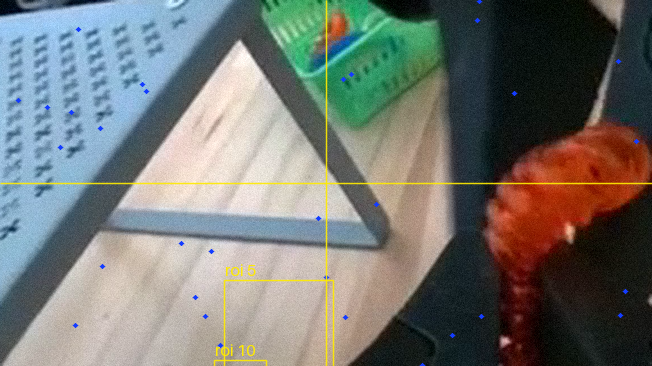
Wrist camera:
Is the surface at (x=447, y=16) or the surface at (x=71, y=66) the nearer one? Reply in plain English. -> Of the surface at (x=447, y=16) and the surface at (x=71, y=66), the camera is closer to the surface at (x=447, y=16).
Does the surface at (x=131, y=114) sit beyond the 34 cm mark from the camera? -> No
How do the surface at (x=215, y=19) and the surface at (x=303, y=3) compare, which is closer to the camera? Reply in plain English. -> Looking at the surface at (x=215, y=19) and the surface at (x=303, y=3), what sits nearer the lens is the surface at (x=215, y=19).
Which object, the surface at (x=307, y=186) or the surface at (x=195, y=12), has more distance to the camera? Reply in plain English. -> In terms of distance to the camera, between the surface at (x=307, y=186) and the surface at (x=195, y=12) the larger belongs to the surface at (x=307, y=186).
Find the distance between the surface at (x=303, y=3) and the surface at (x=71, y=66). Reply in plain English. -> The surface at (x=303, y=3) and the surface at (x=71, y=66) are 27.4 cm apart.
